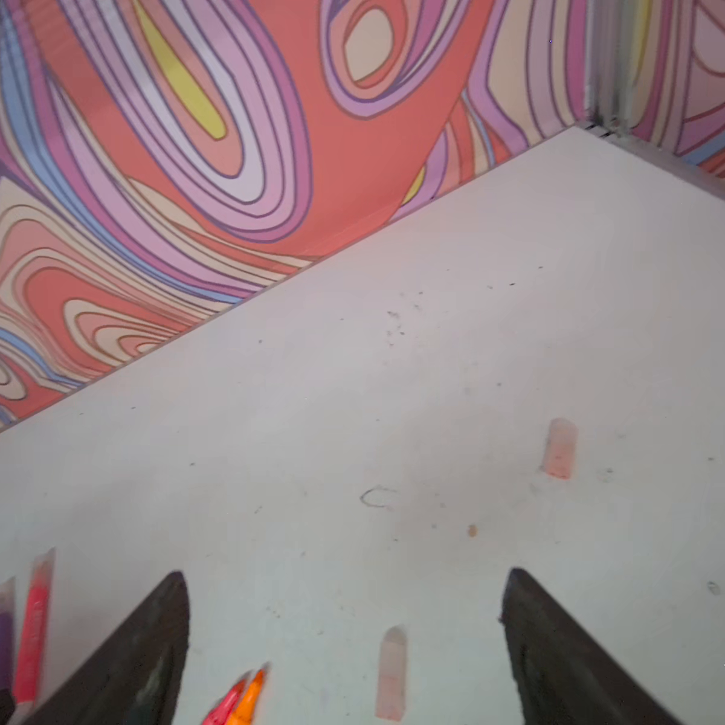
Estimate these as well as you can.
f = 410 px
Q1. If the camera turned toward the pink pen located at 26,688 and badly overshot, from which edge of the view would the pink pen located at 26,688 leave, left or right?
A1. right

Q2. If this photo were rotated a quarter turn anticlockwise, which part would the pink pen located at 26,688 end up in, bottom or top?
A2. bottom

